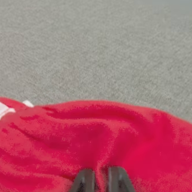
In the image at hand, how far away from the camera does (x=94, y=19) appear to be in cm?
26.8

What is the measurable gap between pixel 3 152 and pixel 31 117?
1.8 centimetres

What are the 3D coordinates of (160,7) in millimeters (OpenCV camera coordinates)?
(61, -82, 287)

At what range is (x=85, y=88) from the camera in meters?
0.184

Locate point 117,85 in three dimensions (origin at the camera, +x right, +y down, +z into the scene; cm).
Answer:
(1.4, -0.6, 18.3)

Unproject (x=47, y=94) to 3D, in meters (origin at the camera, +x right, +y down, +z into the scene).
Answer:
(-0.031, 0.000, 0.182)

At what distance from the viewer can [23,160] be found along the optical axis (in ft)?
0.356

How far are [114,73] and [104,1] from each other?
0.451 feet

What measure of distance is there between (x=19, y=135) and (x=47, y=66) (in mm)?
101

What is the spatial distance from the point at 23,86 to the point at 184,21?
0.150m

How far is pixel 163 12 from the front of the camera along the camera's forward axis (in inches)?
10.86

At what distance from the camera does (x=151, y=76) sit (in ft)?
0.614

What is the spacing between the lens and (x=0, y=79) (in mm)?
203

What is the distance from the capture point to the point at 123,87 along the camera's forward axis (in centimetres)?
18.0

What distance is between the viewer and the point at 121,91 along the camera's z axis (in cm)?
17.7

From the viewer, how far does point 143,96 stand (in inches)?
6.76
